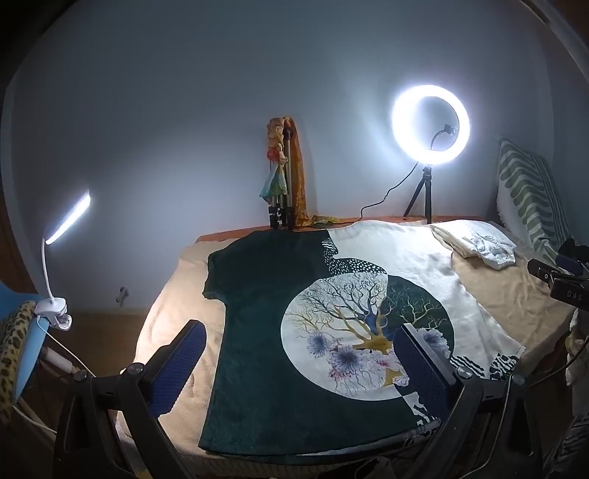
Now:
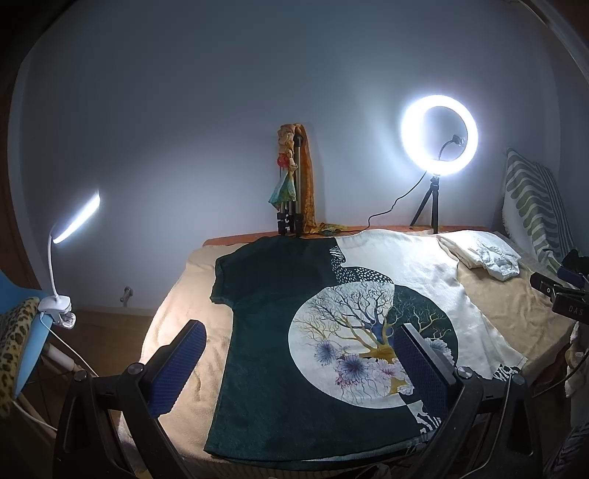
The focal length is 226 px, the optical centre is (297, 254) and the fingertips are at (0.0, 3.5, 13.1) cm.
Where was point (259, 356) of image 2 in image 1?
[251, 350]
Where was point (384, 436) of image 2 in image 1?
[380, 428]
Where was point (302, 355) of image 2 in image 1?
[295, 347]
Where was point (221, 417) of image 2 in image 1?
[214, 412]
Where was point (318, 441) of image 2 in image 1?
[312, 435]
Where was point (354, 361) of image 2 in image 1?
[347, 352]
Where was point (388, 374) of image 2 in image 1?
[383, 365]
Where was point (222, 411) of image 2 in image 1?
[216, 406]
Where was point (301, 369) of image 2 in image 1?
[294, 362]
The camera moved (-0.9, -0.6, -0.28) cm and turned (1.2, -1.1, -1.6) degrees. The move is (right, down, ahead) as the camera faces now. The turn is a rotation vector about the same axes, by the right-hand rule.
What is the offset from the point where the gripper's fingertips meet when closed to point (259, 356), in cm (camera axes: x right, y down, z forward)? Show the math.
Same point in image 1: (251, 350)
Lens distortion: small
Without the rotation = (251, 350) rotated by (-1.2, 1.1, 1.6) degrees = (252, 354)
Disparity in x = 252 - 259 = -7 px, too small to triangulate
Depth ≈ 30.9 cm
Right of the camera ≈ -5.7 cm
Down from the camera ≈ 15.2 cm
From the fingertips = (right, down, depth) - fingertips = (-5.7, 15.2, 30.9) - (0.0, 3.5, 13.1) = (-5.7, 11.7, 17.8) cm
Between the fingers? no
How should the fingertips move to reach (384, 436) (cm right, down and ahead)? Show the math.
Same point in image 1: (380, 428)
Lens distortion: too large to triangulate
Depth ≈ 18.8 cm
Right of the camera ≈ 10.3 cm
Down from the camera ≈ 21.5 cm
From the fingertips = (right, down, depth) - fingertips = (10.3, 21.5, 18.8) - (0.0, 3.5, 13.1) = (10.3, 18.0, 5.7) cm
Between the fingers? no
